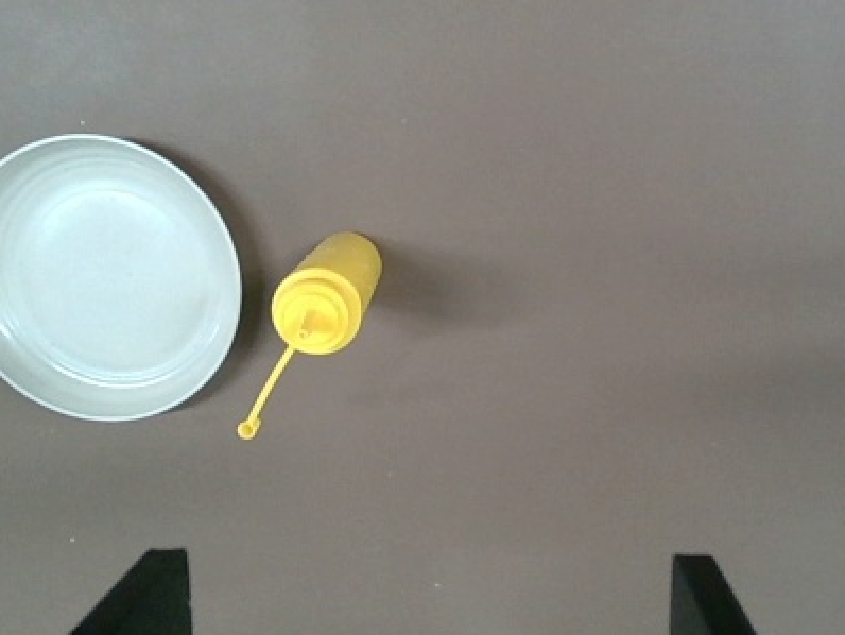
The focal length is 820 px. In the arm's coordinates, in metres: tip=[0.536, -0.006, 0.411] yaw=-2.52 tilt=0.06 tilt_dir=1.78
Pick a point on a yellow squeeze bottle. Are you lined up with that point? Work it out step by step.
Yellow squeeze bottle: at (319, 306)
Where the gripper would land: (483, 259)
Error right in the picture ≈ -0.082 m
Error up in the picture ≈ -0.001 m
Picture right, in the arm's axes = (cos(yaw), sin(yaw)) = (cos(-2.52), sin(-2.52)) = (-0.813, -0.582)
Picture up, in the arm's axes = (-sin(yaw), cos(yaw)) = (0.582, -0.813)
Move = error right * picture right + error up * picture up = -0.082 * (-0.813, -0.582) + (-0.001) * (0.582, -0.813) = (0.066, 0.049) m
Target = tip + move = (0.536, -0.006) + (0.066, 0.049) = (0.602, 0.043) m
Length of the move = sqrt(0.066^2 + 0.049^2) = 0.082 m
Lined up (within 0.02 m)? 0.082 >= 0.02, so no
